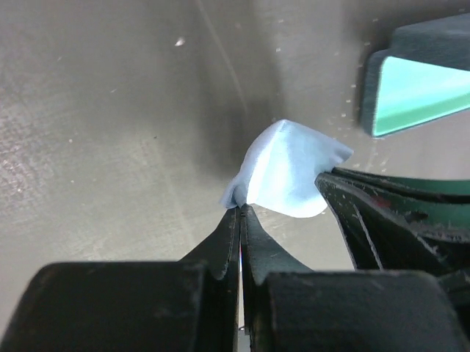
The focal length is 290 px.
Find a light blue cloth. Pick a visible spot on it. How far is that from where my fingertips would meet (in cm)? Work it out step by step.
Where the fingertips would meet: pixel (240, 213), depth ≈ 14.9 cm
Light blue cloth: pixel (286, 172), depth ≈ 18.6 cm
Ahead = object depth - fingertip depth = 18.6 - 14.9 = 3.7 cm
Right of the fingertips ≈ 3.0 cm
Down from the fingertips ≈ -2.2 cm
Distance = √(ahead² + right² + down²) = √(3.7² + 3.0² + (-2.2)²) = 5.2 cm
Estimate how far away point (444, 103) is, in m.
0.265
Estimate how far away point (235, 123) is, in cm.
20.1
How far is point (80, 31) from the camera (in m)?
0.142
